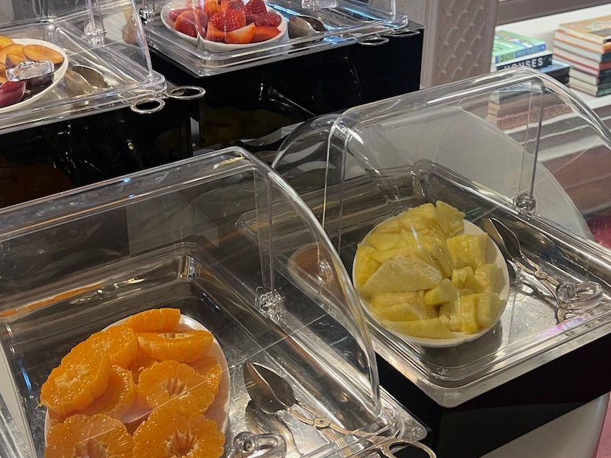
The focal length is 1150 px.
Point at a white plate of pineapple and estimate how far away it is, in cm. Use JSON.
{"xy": [432, 276], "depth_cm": 93.8}
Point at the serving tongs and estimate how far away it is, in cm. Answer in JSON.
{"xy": [276, 446], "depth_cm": 82.5}
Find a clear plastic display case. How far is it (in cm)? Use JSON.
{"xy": [509, 212], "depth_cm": 106.1}
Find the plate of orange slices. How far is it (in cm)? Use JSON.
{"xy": [135, 418], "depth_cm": 81.5}
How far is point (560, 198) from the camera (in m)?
1.09
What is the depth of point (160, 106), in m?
1.12
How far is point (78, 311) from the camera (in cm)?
94.7
